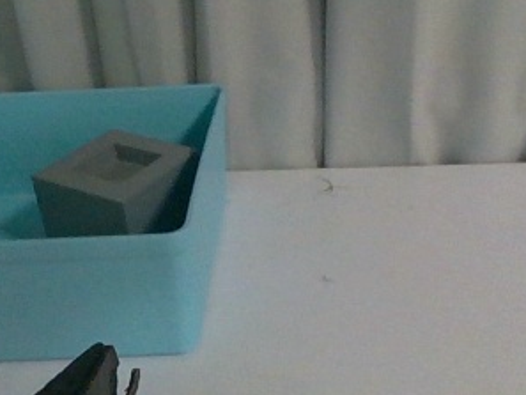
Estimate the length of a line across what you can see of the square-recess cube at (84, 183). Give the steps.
Actual span ≈ 10.5 cm
Edge pixels: (34, 185), (176, 181)
Apparent span = √((176 - 34)² + (185 - 181)²) = 142 px
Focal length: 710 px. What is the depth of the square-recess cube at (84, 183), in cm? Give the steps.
Depth = focal length × actual span / apparent span = 710 × 10.5 / 142 = 52.5 cm
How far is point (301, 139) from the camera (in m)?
0.684
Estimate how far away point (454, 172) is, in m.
0.681
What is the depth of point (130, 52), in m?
0.625
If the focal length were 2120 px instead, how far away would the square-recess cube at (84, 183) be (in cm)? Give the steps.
Depth = focal length × actual span / apparent span = 2120 × 10.5 / 142 = 156.8 cm
